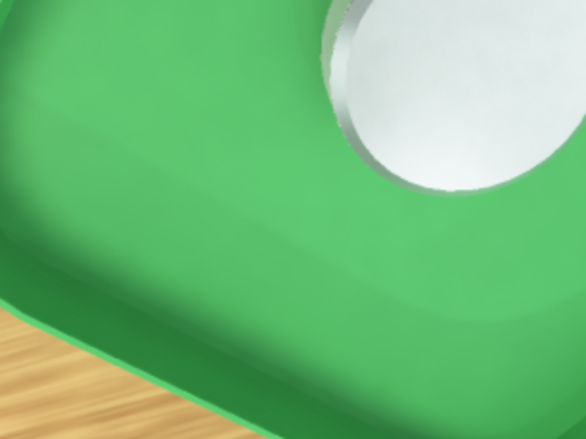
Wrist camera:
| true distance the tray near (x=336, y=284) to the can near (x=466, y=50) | 11.0 cm |
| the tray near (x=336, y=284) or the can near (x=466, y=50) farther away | the tray |
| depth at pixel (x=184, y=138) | 30.6 cm |
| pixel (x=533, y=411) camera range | 37.2 cm |
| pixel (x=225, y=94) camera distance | 30.0 cm |
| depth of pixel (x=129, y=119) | 30.1 cm |
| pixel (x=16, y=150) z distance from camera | 30.2 cm |
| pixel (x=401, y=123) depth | 27.3 cm |
